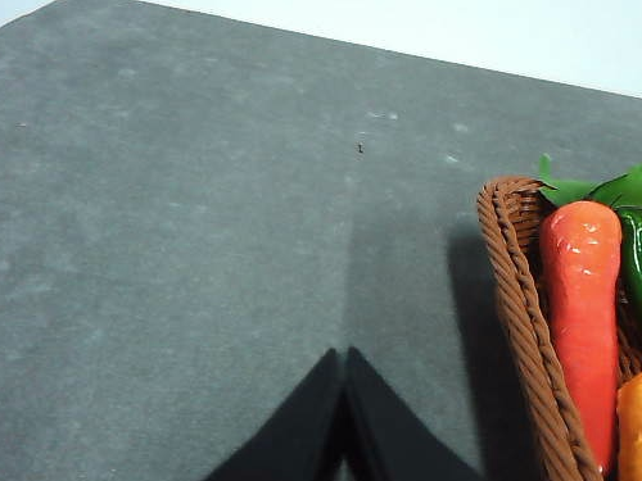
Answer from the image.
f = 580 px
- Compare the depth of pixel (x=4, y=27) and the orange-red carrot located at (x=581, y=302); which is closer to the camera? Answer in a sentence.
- The orange-red carrot located at (x=581, y=302) sits closer.
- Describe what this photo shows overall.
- A mostly bare grey surface fills the view, with a brown woven basket partly visible at the right edge. The basket holds shiny vegetable-like items in red, green and orange, along with some green leaves. The dark tip of a gripper shows at the bottom, and a pale background is visible at the top.
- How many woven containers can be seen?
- There is one woven container in view.
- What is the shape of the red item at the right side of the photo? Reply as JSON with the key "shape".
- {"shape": "long with a rounded top end"}
